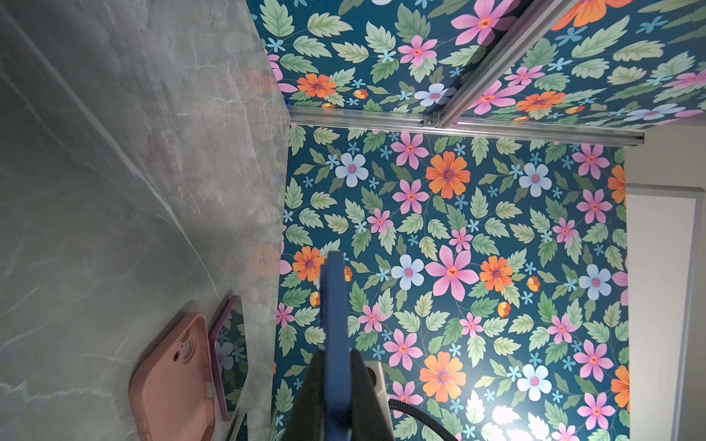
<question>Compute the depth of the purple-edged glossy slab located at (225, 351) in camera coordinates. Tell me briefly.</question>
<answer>It's roughly 12.1 inches from the lens.</answer>
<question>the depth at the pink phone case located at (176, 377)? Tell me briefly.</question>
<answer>Depth: 8.3 inches.</answer>
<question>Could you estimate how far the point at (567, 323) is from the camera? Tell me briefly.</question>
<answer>About 25.8 inches.</answer>
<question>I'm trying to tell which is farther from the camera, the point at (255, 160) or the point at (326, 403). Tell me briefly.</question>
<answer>My answer is the point at (255, 160).</answer>
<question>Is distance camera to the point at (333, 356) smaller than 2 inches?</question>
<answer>No</answer>
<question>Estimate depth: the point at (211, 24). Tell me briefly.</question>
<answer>I'd estimate 9.3 inches.</answer>
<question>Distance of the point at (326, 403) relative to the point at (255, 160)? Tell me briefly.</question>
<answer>Somewhere around 14.3 inches.</answer>
